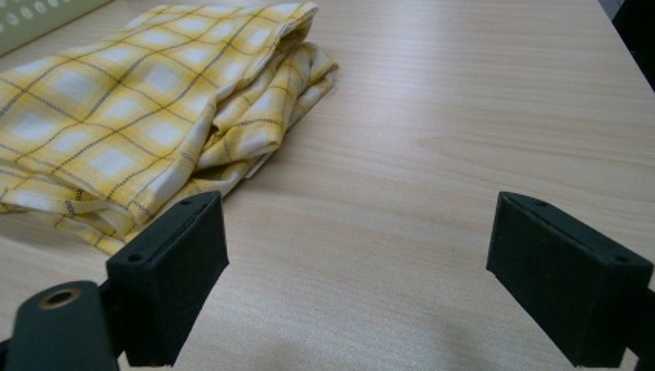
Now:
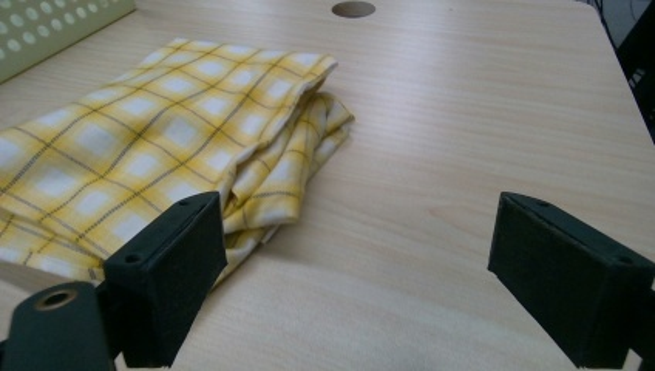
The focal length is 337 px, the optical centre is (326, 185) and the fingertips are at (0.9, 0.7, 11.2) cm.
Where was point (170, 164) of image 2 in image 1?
[151, 108]
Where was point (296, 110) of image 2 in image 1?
[277, 52]
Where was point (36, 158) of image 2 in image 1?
[12, 103]
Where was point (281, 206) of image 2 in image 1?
[263, 131]
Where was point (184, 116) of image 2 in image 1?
[165, 63]
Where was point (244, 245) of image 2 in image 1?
[228, 177]
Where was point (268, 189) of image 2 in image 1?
[248, 117]
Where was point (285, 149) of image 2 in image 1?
[267, 86]
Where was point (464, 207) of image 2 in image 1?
[452, 137]
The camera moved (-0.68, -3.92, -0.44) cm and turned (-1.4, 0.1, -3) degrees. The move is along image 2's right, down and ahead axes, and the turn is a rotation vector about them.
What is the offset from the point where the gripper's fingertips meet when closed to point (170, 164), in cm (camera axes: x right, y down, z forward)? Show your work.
Match in image 1: (151, 108)
Lens distortion: small
Without the rotation = (151, 108) rotated by (1.4, -0.1, 3) degrees = (154, 90)
Parallax in y = 90 - 164 = -74 px
Pixels from centre = 90 - 185 = -95 px
Depth = (focal length * move down - pixels from centre * move ahead) / parallax = (337 * (-3.92) - (-95) * (-0.44)) / (-74) = (-1321.04 - 41.8) / (-74) = -1362.84 / (-74) = 18.4 cm
Right of the camera = (x - centre x) * depth / focal length = (170 - 326) * 18.4 / 337 = -8.5 cm
Down from the camera = (y - centre y) * depth / focal length = (164 - 185) * 18.4 / 337 = -1.1 cm
From the fingertips = (right, down, depth) - fingertips = (-8.5, -1.1, 18.4) - (0.9, 0.7, 11.2) = (-9.4, -1.8, 7.2) cm
Between the fingers? no
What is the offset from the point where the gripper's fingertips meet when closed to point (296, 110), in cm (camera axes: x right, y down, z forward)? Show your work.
Match in image 1: (277, 52)
Lens distortion: small
Without the rotation = (277, 52) rotated by (1.4, -0.1, 3) degrees = (283, 40)
Parallax in y = 40 - 110 = -70 px
Pixels from centre = 40 - 185 = -145 px
Depth = (focal length * move down - pixels from centre * move ahead) / parallax = (337 * (-3.92) - (-145) * (-0.44)) / (-70) = (-1321.04 - 63.8) / (-70) = -1384.84 / (-70) = 19.8 cm
Right of the camera = (x - centre x) * depth / focal length = (296 - 326) * 19.8 / 337 = -1.8 cm
Down from the camera = (y - centre y) * depth / focal length = (110 - 185) * 19.8 / 337 = -4.4 cm
From the fingertips = (right, down, depth) - fingertips = (-1.8, -4.4, 19.8) - (0.9, 0.7, 11.2) = (-2.7, -5.1, 8.6) cm
Between the fingers? no
